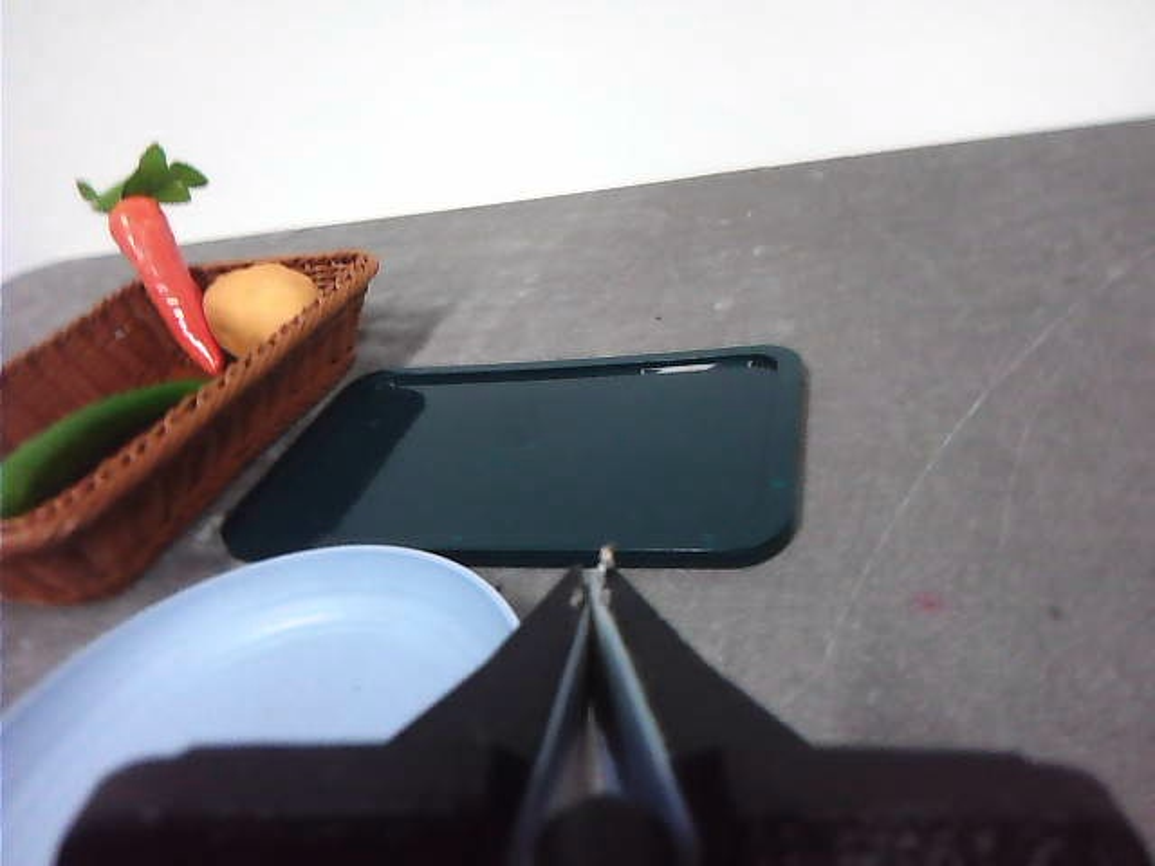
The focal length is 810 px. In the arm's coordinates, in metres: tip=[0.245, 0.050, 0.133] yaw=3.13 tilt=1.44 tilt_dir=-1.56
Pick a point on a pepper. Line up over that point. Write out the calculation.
Pepper: pixel (83, 446)
Spot straight below the gripper: below the picture
Gap right in the picture ≈ -0.286 m
Gap up in the picture ≈ 0.273 m
Picture right, in the arm's axes = (cos(yaw), sin(yaw)) = (cos(3.13), sin(3.13)) = (-1.000, 0.012)
Picture up, in the arm's axes = (-sin(yaw), cos(yaw)) = (-0.012, -1.000)
Move = gap right × picture right + gap up × picture up = -0.286 × (-1.000, 0.012) + 0.273 × (-0.012, -1.000) = (0.283, -0.276) m
Target = tip + move = (0.245, 0.050) + (0.283, -0.276) = (0.528, -0.226) m
Length of the move = √(0.283² + (-0.276)²) = 0.395 m
Lined up already (within 0.02 m)? 0.395 ≥ 0.02, so no
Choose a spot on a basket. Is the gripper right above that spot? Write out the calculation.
Basket: pixel (181, 423)
Spot straight below the gripper: below the picture
Gap right in the picture ≈ -0.195 m
Gap up in the picture ≈ 0.219 m
Picture right, in the arm's axes = (cos(yaw), sin(yaw)) = (cos(3.13), sin(3.13)) = (-1.000, 0.012)
Picture up, in the arm's axes = (-sin(yaw), cos(yaw)) = (-0.012, -1.000)
Move = gap right × picture right + gap up × picture up = -0.195 × (-1.000, 0.012) + 0.219 × (-0.012, -1.000) = (0.192, -0.221) m
Target = tip + move = (0.245, 0.050) + (0.192, -0.221) = (0.437, -0.171) m
Length of the move = √(0.192² + (-0.221)²) = 0.293 m
Lined up (within 0.02 m)? 0.293 ≥ 0.02, so no
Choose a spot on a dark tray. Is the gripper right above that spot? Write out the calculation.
Dark tray: pixel (542, 460)
Spot straight below the gripper: below the picture
Gap right in the picture ≈ -0.042 m
Gap up in the picture ≈ 0.230 m
Picture right, in the arm's axes = (cos(yaw), sin(yaw)) = (cos(3.13), sin(3.13)) = (-1.000, 0.012)
Picture up, in the arm's axes = (-sin(yaw), cos(yaw)) = (-0.012, -1.000)
Move = gap right × picture right + gap up × picture up = -0.042 × (-1.000, 0.012) + 0.230 × (-0.012, -1.000) = (0.039, -0.231) m
Target = tip + move = (0.245, 0.050) + (0.039, -0.231) = (0.284, -0.181) m
Length of the move = √(0.039² + (-0.231)²) = 0.234 m
Lined up (within 0.02 m)? 0.234 ≥ 0.02, so no
